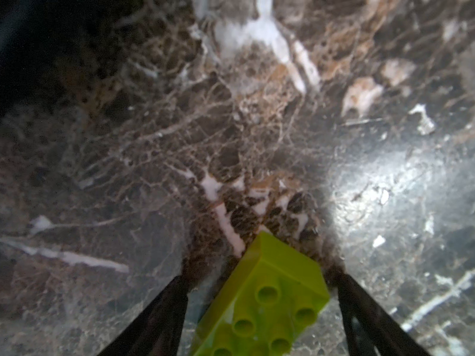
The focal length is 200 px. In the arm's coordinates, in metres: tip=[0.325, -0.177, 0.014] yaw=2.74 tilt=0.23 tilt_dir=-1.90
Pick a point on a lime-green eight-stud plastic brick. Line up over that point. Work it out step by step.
Lime-green eight-stud plastic brick: pixel (271, 299)
Going straight down, the gripper lands at: (258, 287)
Offset right in the image ≈ 0.005 m
Offset up in the image ≈ 0.013 m (measured parallel to the ground, though from here the point appears below the landing spot)
Image right, in the arm's axes = (cos(yaw), sin(yaw)) = (cos(2.74), sin(2.74)) = (-0.920, 0.391)
Image up, in the arm's axes = (-sin(yaw), cos(yaw)) = (-0.391, -0.920)
Move = offset right * image right + offset up * image up = 0.005 * (-0.920, 0.391) + 0.013 * (-0.391, -0.920) = (-0.010, -0.010) m
Goal = tip + move = (0.325, -0.177) + (-0.010, -0.010) = (0.315, -0.187) m
Distance to move = sqrt((-0.010)^2 + (-0.010)^2) = 0.014 m
Lined up to begin with (within 0.02 m)? 0.014 < 0.02, so yes
